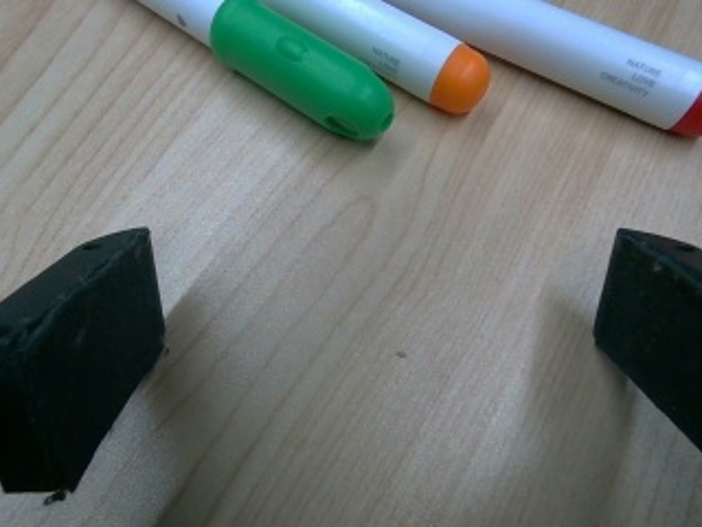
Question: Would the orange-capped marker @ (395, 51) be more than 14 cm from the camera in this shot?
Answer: no

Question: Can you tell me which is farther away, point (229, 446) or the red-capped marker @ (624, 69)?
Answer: The red-capped marker @ (624, 69) is further.

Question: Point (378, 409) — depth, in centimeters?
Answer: Around 9.1 cm.

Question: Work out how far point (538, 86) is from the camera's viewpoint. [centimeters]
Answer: It's roughly 12.3 cm from the lens.

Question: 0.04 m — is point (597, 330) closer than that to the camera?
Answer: no

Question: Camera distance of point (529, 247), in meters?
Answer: Somewhere near 0.105 m.

